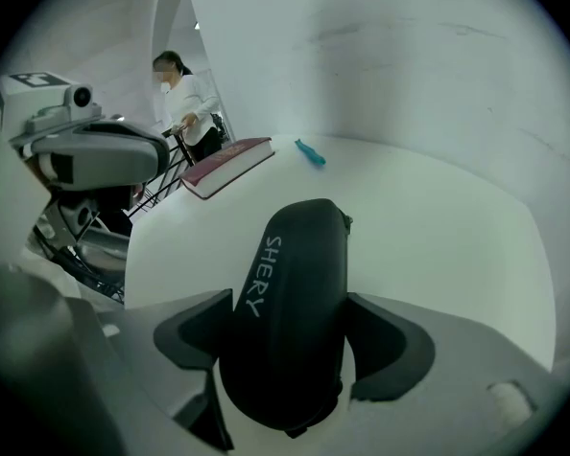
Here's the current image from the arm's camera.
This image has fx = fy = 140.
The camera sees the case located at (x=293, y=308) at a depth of 3 inches.
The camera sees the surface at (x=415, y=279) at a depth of 4 inches.
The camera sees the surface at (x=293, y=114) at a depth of 16 inches.
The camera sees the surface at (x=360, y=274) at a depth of 5 inches.
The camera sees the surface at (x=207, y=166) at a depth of 11 inches.
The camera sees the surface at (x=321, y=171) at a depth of 10 inches.
